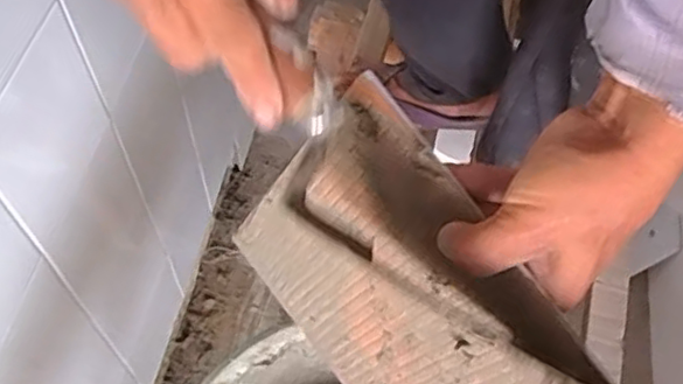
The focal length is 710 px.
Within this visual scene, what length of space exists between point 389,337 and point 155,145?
80.7 cm

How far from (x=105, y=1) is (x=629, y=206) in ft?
2.433

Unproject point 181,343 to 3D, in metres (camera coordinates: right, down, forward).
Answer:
(-0.328, 0.314, 1.501)

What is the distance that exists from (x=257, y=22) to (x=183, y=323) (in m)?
1.304

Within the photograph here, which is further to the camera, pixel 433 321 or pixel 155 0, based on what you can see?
pixel 433 321

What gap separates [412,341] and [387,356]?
0.098 feet

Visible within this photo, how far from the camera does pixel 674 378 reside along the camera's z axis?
1175mm

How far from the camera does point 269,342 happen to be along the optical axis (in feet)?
1.560

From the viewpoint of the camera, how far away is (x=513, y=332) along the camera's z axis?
0.335m

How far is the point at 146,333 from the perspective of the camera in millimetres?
1231

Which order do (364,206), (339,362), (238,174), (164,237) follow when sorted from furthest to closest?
1. (238,174)
2. (164,237)
3. (339,362)
4. (364,206)

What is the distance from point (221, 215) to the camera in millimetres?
1686

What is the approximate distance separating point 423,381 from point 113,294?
0.767 m

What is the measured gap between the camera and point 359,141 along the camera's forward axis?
353 mm

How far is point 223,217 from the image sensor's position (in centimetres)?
168.7

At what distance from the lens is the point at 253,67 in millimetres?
297

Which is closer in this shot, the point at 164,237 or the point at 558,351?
the point at 558,351

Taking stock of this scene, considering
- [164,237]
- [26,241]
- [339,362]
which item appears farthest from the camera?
[164,237]

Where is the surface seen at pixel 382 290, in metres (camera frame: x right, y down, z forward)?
(0.023, 0.055, 0.394)

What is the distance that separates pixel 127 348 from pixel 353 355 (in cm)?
80.7

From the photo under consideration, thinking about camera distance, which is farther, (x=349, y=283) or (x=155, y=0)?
(x=349, y=283)

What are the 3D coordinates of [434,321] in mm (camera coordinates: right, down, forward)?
(50, 69, 374)

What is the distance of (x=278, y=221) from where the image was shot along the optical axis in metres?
0.431
